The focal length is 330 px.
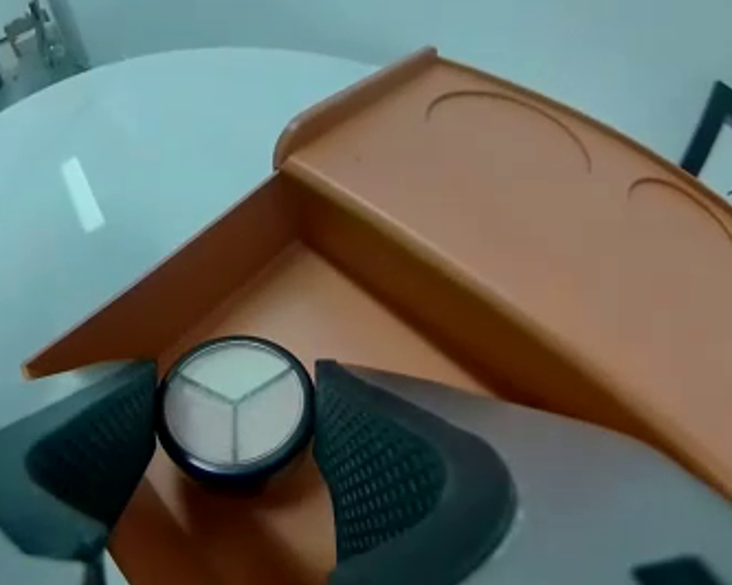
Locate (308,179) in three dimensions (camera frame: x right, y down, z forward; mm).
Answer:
(-21, -44, 125)

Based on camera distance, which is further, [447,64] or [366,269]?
[447,64]

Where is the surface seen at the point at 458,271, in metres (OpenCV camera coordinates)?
(0.030, -0.006, 0.116)

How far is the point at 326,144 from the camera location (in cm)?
13.1

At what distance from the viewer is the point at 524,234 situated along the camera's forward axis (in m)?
0.124

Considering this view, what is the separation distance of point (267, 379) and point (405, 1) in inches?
14.95

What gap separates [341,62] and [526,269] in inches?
13.68

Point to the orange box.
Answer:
[561, 236]

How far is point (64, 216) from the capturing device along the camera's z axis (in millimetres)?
170

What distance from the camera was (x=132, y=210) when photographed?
18.4 cm

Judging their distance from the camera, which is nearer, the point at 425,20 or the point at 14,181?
the point at 14,181

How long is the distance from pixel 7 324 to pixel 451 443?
0.751 ft

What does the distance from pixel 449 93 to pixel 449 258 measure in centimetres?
10.6

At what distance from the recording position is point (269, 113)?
0.862 feet

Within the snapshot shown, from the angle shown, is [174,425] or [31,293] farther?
[31,293]

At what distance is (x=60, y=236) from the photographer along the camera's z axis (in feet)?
0.532

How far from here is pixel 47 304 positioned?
0.139 m

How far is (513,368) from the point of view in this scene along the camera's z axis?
13.6 cm
